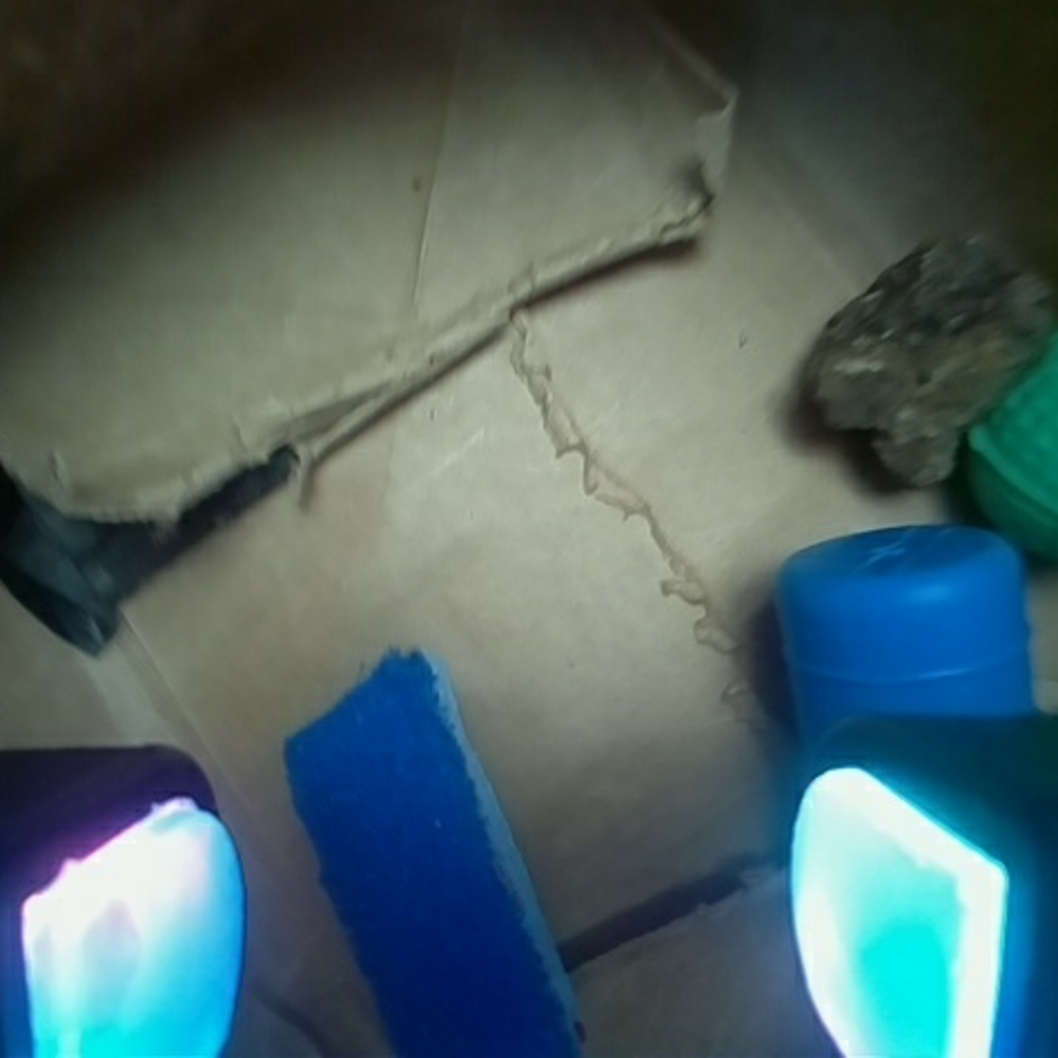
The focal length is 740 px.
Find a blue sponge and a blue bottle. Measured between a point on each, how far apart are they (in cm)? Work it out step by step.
Blue sponge: pixel (428, 858), depth: about 11.2 cm
Blue bottle: pixel (905, 624), depth: about 9.7 cm
Difference across the image: about 7.5 cm
Depth difference = 11.2 - 9.7 = 1.5 cm
Distance = sqrt(difference across the image^2 + depth difference^2) = sqrt(7.5^2 + 1.5^2) = 7.6 cm
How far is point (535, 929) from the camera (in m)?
0.113
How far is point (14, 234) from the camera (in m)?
0.147
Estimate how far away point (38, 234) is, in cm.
14.6
